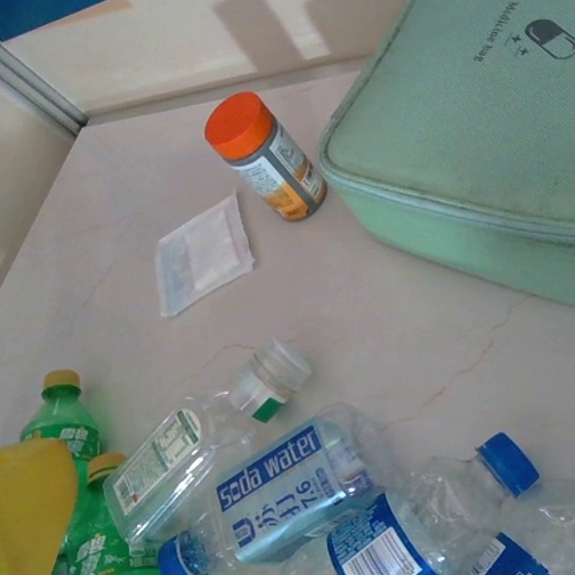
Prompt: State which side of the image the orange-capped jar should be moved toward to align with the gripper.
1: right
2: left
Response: 1

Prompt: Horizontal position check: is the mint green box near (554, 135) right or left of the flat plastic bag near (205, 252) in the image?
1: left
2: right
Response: 2

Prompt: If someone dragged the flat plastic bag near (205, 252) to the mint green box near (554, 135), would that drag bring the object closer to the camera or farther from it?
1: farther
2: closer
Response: 2

